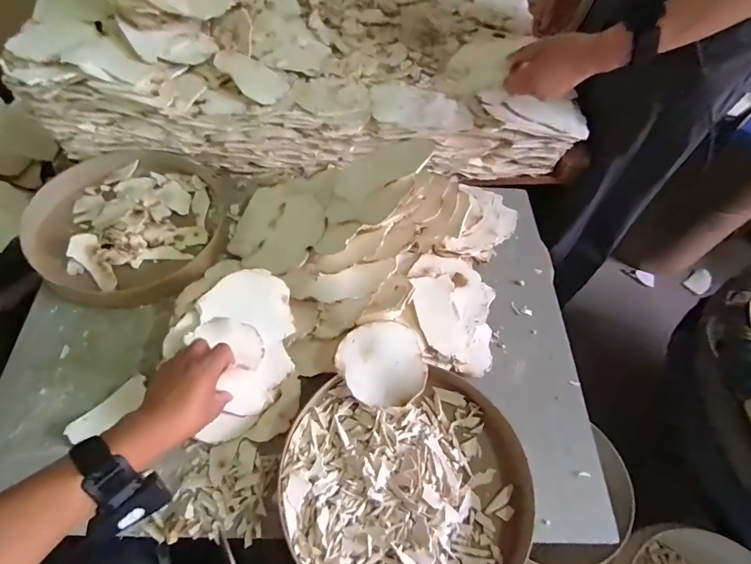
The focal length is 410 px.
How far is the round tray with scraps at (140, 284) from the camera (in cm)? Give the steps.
Edges: (19, 230), (228, 230)
Physical size ≈ 35.5 cm
Size in the image = 228 - 19 = 209 px
Distance = focal length × physical size / size in the image = 410 × 35.5 / 209 = 69.6 cm
